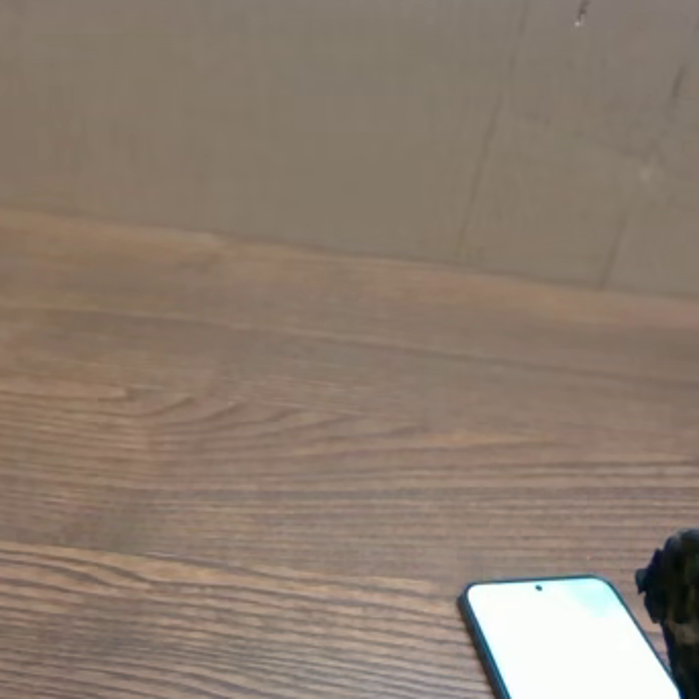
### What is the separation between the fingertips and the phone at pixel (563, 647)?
243 millimeters.

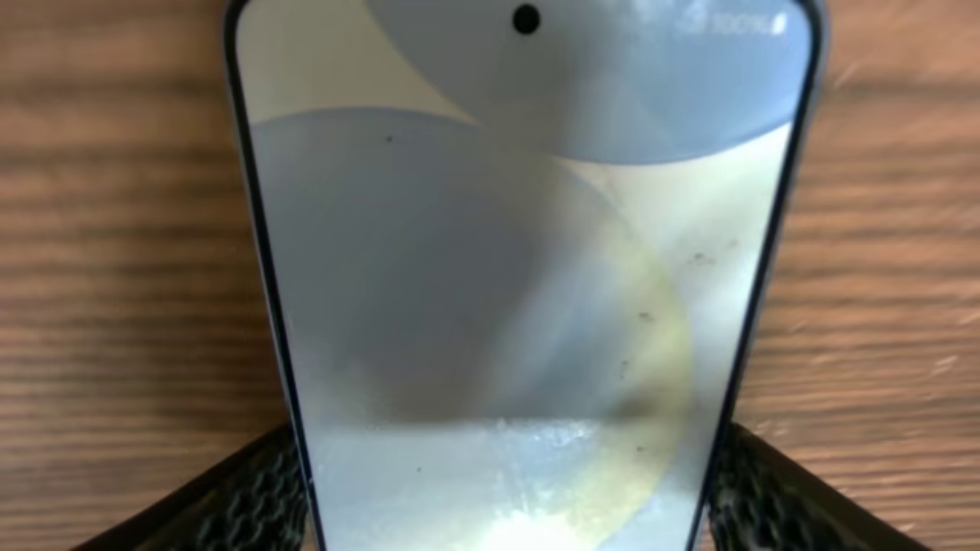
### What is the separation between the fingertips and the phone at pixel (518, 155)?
58 millimeters.

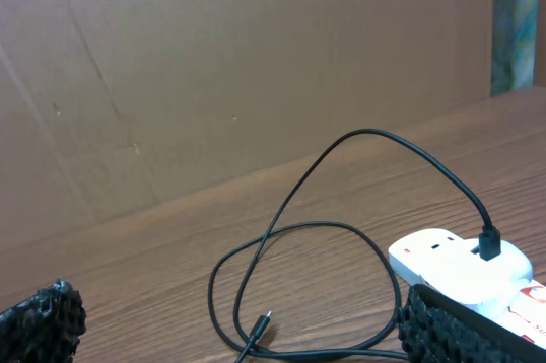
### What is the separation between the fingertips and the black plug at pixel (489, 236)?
221 millimeters.

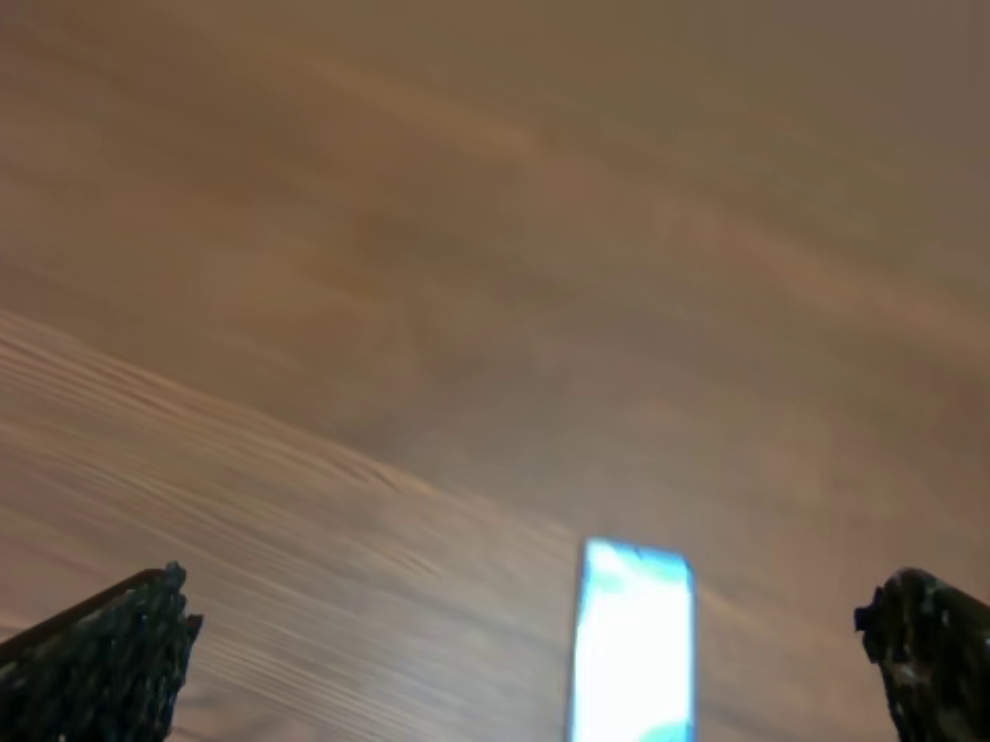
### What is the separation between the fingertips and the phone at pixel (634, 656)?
373 millimeters.

